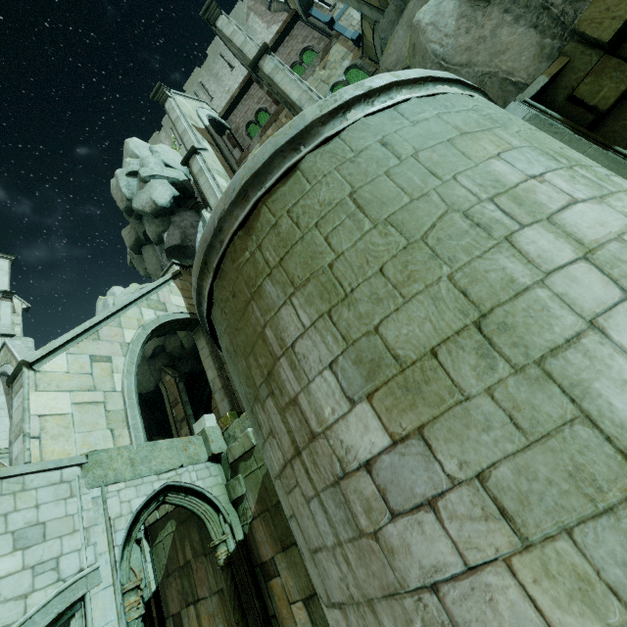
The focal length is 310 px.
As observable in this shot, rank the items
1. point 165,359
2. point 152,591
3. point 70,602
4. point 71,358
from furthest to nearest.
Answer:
1. point 165,359
2. point 152,591
3. point 71,358
4. point 70,602

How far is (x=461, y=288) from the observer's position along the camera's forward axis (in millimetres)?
2213

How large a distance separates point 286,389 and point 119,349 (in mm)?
7812

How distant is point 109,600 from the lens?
211 inches

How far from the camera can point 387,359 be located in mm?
2289

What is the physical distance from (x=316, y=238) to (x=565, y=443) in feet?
7.43

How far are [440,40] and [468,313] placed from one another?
6270 mm

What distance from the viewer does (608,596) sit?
1.50 m

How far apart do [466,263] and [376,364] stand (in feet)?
3.24

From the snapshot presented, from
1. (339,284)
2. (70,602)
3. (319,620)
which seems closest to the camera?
(339,284)

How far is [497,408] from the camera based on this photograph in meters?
1.90

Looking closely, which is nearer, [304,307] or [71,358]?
[304,307]

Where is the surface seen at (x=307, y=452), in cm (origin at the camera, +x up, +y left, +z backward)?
(-120, 5, -271)

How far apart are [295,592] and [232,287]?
7.13 meters

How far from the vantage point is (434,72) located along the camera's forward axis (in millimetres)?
3633

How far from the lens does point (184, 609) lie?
8.48 metres

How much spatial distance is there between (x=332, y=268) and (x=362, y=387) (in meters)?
1.03

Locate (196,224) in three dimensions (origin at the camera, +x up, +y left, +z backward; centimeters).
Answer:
(548, 724, -1938)

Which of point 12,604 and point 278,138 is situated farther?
point 12,604

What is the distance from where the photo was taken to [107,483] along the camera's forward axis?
253 inches

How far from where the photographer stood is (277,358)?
118 inches

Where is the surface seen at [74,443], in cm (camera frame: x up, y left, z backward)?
(-269, 495, -651)

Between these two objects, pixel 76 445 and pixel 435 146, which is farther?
pixel 76 445
